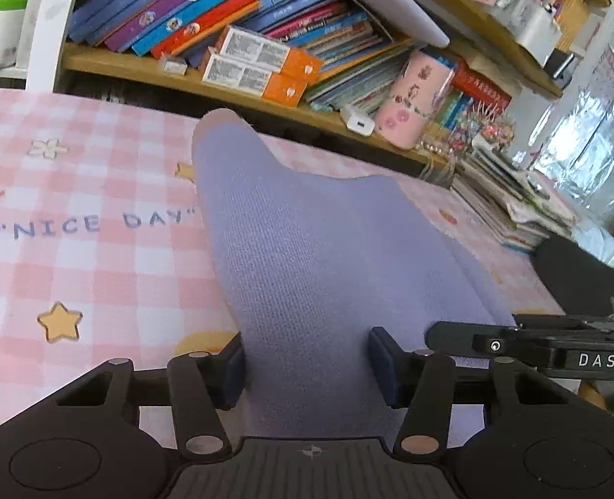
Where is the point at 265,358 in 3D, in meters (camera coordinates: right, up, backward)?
(-0.014, -0.037, -0.121)

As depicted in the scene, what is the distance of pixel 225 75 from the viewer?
1.423 feet

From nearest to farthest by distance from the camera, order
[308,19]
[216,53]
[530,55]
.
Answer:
[216,53], [308,19], [530,55]

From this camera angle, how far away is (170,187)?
0.29 metres

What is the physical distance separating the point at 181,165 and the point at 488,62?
0.65 metres

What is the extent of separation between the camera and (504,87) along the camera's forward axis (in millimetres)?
678

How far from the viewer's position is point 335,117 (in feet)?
1.81

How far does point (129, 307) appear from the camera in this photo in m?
0.19

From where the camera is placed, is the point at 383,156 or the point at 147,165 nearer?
the point at 147,165

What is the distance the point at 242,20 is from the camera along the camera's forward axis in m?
0.44

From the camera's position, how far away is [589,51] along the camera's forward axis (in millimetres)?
564

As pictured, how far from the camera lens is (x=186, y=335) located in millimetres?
194

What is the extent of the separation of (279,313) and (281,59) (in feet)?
1.39

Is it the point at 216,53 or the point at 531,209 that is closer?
the point at 216,53

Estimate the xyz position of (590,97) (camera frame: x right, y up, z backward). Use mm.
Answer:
(1186, 642, -1103)

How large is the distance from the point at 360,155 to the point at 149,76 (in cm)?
36.4

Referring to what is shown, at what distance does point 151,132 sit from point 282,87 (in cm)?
20.6

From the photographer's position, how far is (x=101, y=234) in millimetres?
219

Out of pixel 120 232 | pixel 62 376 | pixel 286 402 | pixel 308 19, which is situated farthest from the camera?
pixel 308 19

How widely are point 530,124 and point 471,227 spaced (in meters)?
0.42

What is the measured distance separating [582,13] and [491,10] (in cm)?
38.4

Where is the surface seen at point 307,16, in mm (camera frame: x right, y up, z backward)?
(0, 343, -463)

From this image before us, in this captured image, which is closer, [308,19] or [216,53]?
[216,53]
